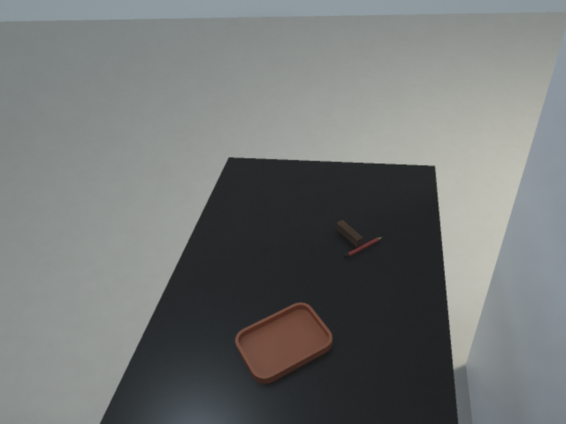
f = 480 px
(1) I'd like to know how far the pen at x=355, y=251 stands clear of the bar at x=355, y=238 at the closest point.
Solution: 0.006 m.
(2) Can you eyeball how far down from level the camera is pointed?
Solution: 40 deg.
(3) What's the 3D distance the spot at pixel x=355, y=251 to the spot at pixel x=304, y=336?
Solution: 0.237 m.
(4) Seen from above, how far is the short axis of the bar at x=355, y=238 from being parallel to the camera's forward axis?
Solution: 58 deg.
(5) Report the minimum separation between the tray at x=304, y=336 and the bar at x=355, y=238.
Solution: 0.197 m.
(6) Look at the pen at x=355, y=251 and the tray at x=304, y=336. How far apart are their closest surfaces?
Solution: 0.155 m.
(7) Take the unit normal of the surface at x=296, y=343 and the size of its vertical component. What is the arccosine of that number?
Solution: 0 deg.
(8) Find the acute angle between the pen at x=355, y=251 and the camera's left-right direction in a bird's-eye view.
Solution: 32 deg.
